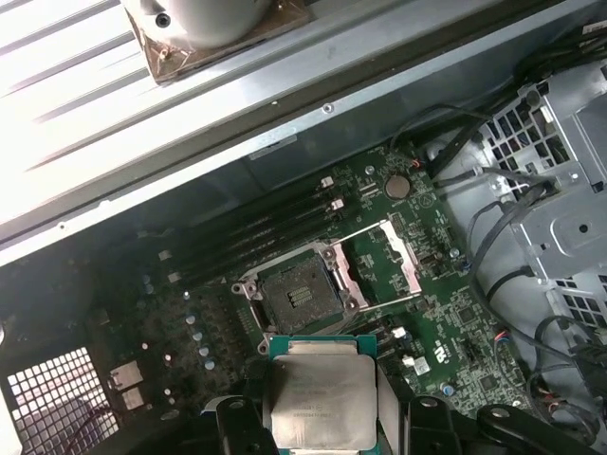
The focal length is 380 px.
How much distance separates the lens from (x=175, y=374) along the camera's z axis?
0.317m

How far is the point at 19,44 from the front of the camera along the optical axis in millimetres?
362

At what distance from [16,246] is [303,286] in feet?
0.657

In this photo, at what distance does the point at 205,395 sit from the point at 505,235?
0.295 m

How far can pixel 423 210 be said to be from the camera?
1.058ft

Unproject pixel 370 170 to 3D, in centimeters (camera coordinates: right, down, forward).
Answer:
(5.9, -5.3, 32.4)

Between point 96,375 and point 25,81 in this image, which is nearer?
point 96,375

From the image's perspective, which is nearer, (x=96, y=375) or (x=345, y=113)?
(x=345, y=113)

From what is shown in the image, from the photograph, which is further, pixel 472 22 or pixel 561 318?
pixel 561 318

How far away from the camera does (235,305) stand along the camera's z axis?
0.320 metres

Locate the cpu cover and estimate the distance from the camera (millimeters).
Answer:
[409, 269], 274 millimeters

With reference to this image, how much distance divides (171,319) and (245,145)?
8.01 inches

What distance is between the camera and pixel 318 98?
0.178 meters

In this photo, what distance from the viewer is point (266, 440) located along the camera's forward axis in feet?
0.303

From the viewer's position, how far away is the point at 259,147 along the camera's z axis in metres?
0.179

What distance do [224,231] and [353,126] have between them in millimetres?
144

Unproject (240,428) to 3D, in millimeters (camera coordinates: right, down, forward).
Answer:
(-16, 51, 97)

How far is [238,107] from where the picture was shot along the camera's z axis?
0.352m
